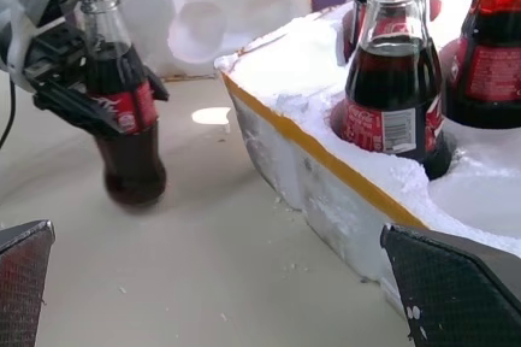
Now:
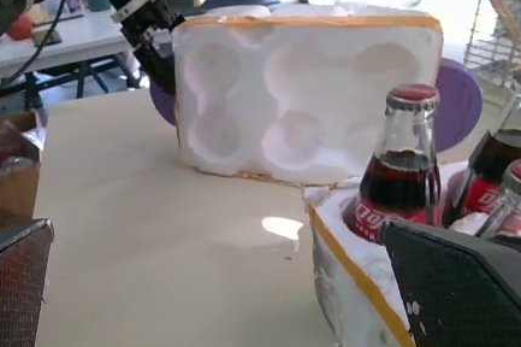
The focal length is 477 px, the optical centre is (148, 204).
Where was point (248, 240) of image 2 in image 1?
[182, 135]
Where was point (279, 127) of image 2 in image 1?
[182, 23]
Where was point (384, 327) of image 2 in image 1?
[306, 155]
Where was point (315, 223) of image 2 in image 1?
[232, 89]
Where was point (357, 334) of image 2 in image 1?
[289, 176]
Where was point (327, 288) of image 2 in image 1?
[257, 147]
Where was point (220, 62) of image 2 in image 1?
out of view
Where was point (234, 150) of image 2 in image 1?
[148, 57]
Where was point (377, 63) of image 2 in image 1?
out of view
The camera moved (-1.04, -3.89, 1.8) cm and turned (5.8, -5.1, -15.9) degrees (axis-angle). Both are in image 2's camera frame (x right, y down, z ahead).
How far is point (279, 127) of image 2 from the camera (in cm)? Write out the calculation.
Same point in image 1: (182, 23)
Lens distortion: small
With the camera's turn undone = (182, 23) rotated by (-5.8, 5.1, 15.9) degrees = (264, 95)
Parallax in y = 95 - 127 = -32 px
Pixels from centre = 95 - 204 = -109 px
Depth = (focal length * move down - pixels from centre * move ahead) / parallax = (477 * (-3.89) - (-109) * 1.8) / (-32) = (-1855.53 - (-196.2)) / (-32) = -1659.33 / (-32) = 51.9 cm
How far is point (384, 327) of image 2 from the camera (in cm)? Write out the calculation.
Same point in image 1: (306, 155)
Lens distortion: small
With the camera's turn undone = (306, 155) rotated by (-5.8, 5.1, 15.9) degrees = (355, 255)
Parallax in y = 255 - 327 = -72 px
Pixels from centre = 255 - 204 = 51 px
Depth = (focal length * move down - pixels from centre * move ahead) / parallax = (477 * (-3.89) - 51 * 1.8) / (-72) = (-1855.53 - 91.8) / (-72) = -1947.33 / (-72) = 27.0 cm
